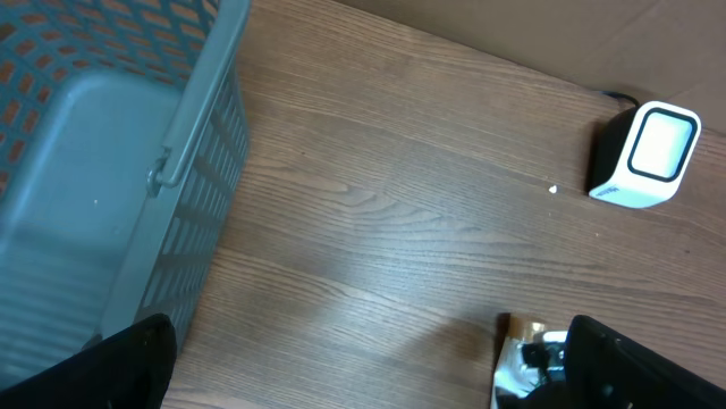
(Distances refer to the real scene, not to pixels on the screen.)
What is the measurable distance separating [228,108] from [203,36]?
3.24 inches

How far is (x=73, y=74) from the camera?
45.1cm

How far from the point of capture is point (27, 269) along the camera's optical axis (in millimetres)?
425

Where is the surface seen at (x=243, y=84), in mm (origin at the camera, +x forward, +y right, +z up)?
(493, -163, 162)

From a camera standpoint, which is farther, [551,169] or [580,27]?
[551,169]

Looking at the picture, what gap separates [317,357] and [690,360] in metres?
0.523

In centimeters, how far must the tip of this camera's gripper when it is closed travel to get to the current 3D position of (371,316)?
38.7

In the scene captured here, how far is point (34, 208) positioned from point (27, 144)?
7.5 cm

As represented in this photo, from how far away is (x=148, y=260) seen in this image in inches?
7.69

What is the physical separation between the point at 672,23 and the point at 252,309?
1.931ft

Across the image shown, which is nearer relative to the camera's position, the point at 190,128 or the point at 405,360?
the point at 190,128

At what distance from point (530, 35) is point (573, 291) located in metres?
0.354

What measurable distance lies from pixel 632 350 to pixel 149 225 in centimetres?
21.1

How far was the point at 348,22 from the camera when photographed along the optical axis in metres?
0.528

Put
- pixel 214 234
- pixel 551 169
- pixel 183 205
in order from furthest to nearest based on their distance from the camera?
pixel 551 169 → pixel 214 234 → pixel 183 205

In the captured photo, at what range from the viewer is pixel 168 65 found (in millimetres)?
418

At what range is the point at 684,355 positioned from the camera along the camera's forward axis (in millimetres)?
515

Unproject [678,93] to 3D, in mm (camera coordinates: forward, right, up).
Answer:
(513, 443, 157)

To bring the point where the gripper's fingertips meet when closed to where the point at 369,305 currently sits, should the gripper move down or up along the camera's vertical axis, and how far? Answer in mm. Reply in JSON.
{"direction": "down", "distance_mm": 93}

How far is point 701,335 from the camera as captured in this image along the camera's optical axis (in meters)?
0.523

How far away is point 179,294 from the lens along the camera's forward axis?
1.095ft

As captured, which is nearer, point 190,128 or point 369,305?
point 190,128

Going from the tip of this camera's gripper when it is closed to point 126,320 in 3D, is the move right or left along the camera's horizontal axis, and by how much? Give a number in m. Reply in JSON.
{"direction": "left", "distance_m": 0.123}

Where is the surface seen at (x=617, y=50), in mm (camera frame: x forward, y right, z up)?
(470, 327, 200)

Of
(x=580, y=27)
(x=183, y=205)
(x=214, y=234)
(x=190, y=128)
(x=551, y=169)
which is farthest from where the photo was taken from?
(x=551, y=169)

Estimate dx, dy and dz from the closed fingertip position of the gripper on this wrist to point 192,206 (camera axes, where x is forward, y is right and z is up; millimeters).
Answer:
(195, -135, 33)

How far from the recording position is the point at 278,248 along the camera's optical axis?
46.6 centimetres
